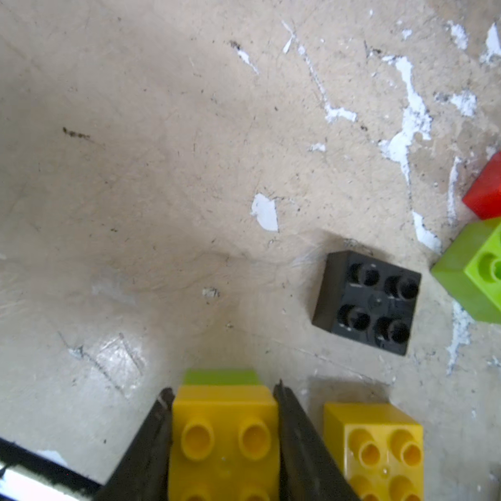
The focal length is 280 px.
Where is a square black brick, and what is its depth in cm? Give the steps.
Location: (368, 302)
Edge pixels: (354, 341), (381, 260)
Span in the image = sqrt((381 - 354)^2 + (341 - 260)^2) = 85 px
Actual span: about 3.1 cm
Distance from the camera = focal length * actual span / span in the image = 280 * 3.1 / 85 = 10.2 cm
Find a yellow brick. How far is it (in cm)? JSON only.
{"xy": [223, 437], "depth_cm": 7.8}
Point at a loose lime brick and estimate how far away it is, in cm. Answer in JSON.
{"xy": [499, 270], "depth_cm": 11.4}
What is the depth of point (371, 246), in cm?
13.2
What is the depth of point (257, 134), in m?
0.133
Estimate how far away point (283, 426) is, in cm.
7.7
